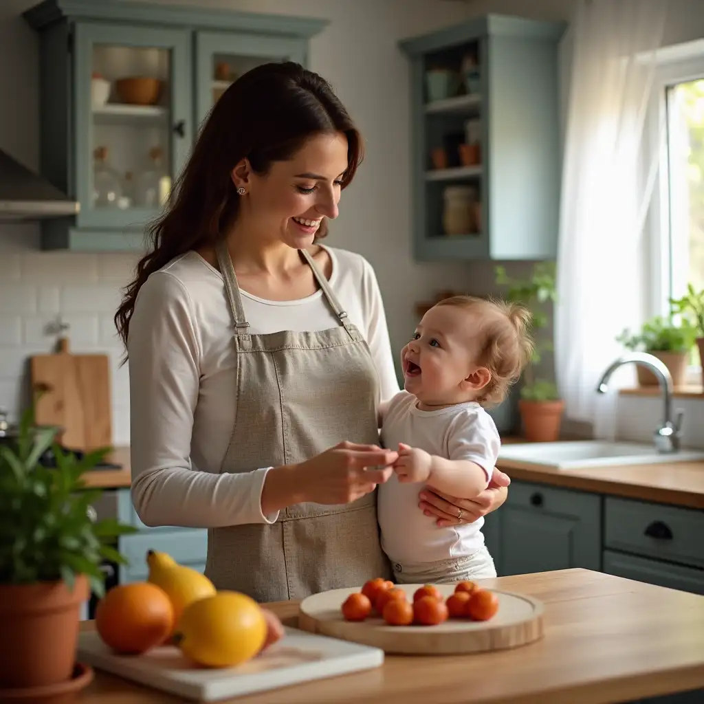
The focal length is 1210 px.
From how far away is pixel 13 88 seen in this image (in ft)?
14.3

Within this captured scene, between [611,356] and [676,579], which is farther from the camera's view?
[611,356]

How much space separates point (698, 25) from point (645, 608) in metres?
2.77

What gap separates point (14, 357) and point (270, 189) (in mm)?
2457

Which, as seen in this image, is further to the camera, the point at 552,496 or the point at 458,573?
the point at 552,496

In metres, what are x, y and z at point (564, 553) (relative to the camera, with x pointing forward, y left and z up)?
(3.71, -0.66, -0.62)

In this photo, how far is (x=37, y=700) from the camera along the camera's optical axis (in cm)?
137

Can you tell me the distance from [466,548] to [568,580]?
0.19 metres

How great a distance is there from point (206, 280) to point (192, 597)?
0.73m

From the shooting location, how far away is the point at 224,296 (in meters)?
2.15

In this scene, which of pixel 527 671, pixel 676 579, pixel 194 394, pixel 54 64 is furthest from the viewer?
pixel 54 64

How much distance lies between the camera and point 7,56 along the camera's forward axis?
433cm

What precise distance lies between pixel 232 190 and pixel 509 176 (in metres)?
2.54

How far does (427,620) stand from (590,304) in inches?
116

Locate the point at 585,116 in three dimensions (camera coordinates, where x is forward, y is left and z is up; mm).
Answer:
(4426, -857, 865)

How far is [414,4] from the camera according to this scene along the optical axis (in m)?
5.08

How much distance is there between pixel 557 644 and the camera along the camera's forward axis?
1.63m

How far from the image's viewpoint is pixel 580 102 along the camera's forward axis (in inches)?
175

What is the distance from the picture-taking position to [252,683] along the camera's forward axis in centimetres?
140

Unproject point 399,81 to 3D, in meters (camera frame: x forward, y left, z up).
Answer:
(5.04, -0.20, 1.13)

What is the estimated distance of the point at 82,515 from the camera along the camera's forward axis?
1.34 meters

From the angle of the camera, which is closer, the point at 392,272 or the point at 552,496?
the point at 552,496

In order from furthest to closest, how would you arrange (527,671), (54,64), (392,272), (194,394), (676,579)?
(392,272), (54,64), (676,579), (194,394), (527,671)
